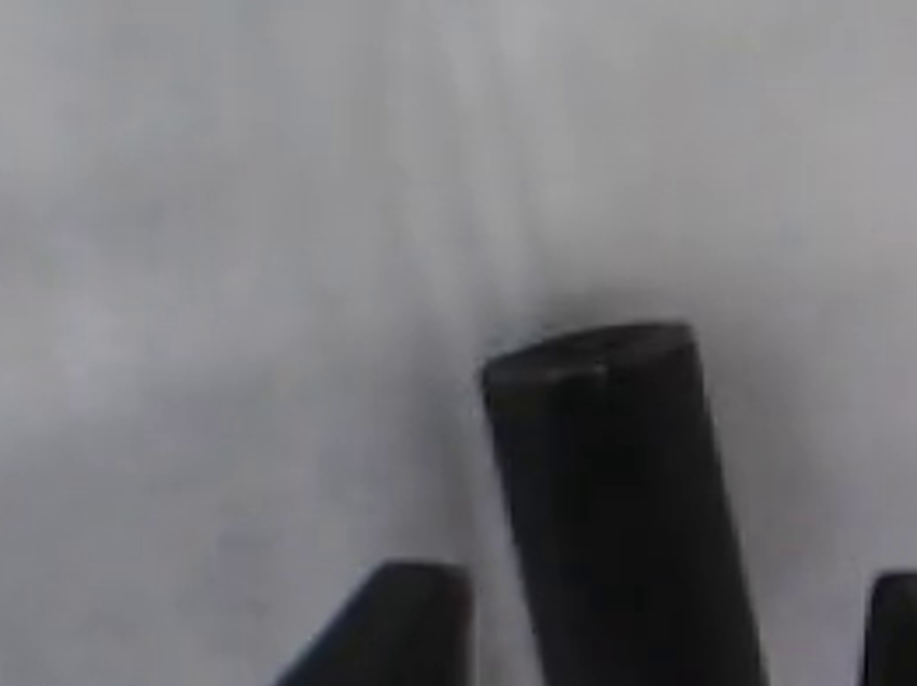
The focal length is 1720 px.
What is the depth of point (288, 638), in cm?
13.8
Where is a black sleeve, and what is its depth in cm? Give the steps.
Location: (628, 551)
Edge pixels: (522, 578), (738, 533)
Size in the image = √((738 − 522)² + (578 − 533)²) = 221 px
Real size ≈ 1.7 cm
Distance = focal length × real size / size in the image = 1720 × 1.7 / 221 = 13.2 cm
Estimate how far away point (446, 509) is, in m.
0.141
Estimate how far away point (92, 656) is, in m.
0.134
